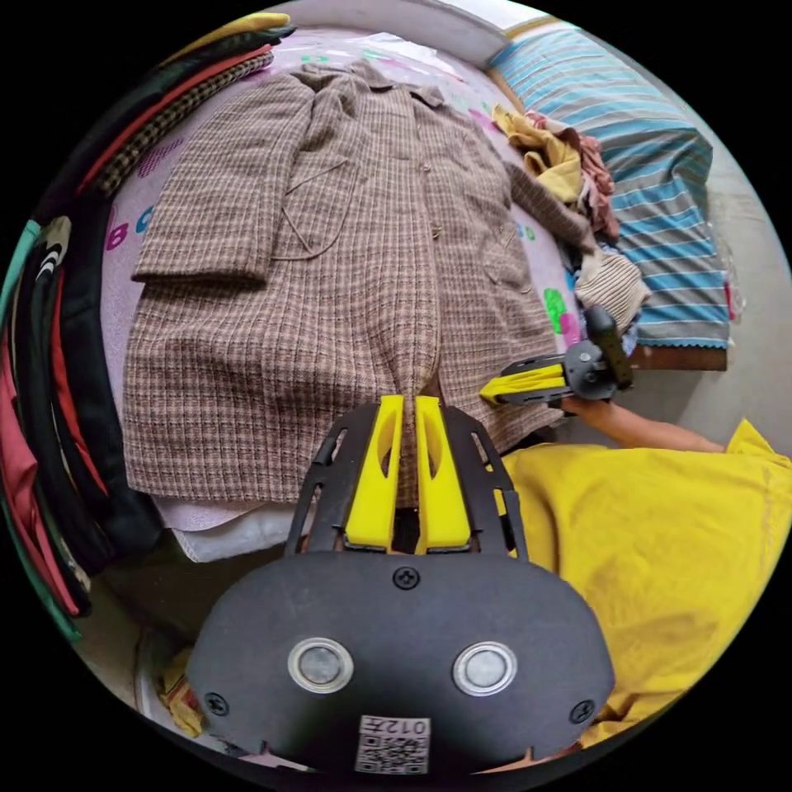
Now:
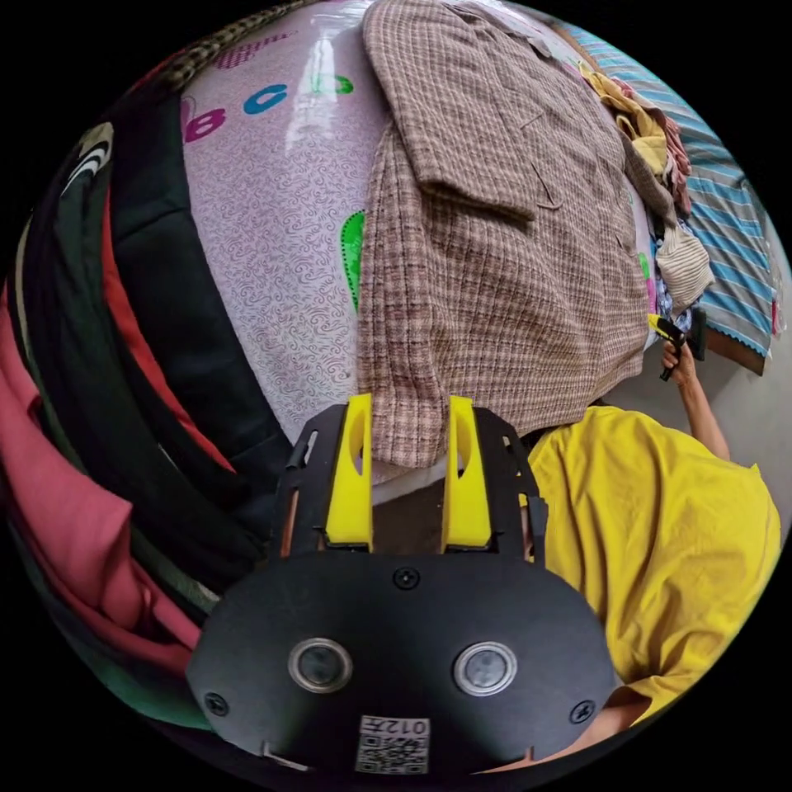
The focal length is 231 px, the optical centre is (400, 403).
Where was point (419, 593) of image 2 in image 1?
on the gripper
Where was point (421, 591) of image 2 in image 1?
on the gripper
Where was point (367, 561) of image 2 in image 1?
on the gripper
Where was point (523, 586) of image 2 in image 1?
on the gripper
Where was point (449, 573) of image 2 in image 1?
on the gripper
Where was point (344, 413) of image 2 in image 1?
moved
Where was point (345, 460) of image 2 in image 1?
moved
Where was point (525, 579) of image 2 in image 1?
on the gripper
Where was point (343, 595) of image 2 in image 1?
on the gripper
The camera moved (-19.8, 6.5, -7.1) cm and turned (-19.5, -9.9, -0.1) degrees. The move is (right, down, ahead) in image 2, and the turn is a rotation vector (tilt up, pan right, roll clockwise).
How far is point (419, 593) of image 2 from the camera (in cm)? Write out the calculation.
In image 1: it moves with the camera, so can't triangulate
Depth ~ 4.3 cm
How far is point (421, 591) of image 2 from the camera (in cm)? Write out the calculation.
In image 1: it moves with the camera, so can't triangulate
Depth ~ 4.3 cm
